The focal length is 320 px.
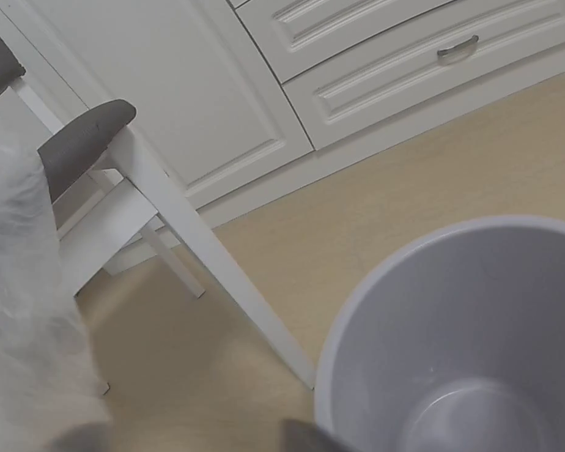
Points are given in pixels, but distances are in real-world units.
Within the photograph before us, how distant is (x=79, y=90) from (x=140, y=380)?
68.3 centimetres

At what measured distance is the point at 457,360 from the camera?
1.036ft

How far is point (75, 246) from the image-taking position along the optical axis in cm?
20.3

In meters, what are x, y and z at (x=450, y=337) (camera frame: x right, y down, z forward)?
(0.168, 0.101, 0.295)

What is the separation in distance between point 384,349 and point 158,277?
2.419 feet

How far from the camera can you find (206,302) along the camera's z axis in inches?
26.89

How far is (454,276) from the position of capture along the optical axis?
25.4 cm

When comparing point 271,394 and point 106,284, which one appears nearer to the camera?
point 271,394

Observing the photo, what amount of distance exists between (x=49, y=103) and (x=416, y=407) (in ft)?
3.029

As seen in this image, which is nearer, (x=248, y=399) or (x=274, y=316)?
(x=274, y=316)

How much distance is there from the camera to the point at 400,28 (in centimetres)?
62.4

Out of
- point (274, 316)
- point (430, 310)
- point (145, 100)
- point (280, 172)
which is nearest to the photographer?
point (430, 310)

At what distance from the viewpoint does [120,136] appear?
21.0cm

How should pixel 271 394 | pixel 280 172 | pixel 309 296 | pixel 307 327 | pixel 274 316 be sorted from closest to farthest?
1. pixel 274 316
2. pixel 271 394
3. pixel 307 327
4. pixel 309 296
5. pixel 280 172

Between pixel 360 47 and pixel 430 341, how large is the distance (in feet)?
1.943

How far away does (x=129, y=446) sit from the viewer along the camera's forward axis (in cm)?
45.5

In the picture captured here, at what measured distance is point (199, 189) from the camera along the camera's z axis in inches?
32.19

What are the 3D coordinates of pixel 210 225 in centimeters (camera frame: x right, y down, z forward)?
(-20.7, -0.4, 90.9)

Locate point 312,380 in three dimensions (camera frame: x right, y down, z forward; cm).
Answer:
(5.0, 21.3, 42.2)

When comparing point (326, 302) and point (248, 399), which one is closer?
point (248, 399)

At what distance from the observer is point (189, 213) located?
0.260 meters

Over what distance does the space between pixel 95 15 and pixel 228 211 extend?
58.3 centimetres

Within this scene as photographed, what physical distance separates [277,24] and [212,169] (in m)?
0.367
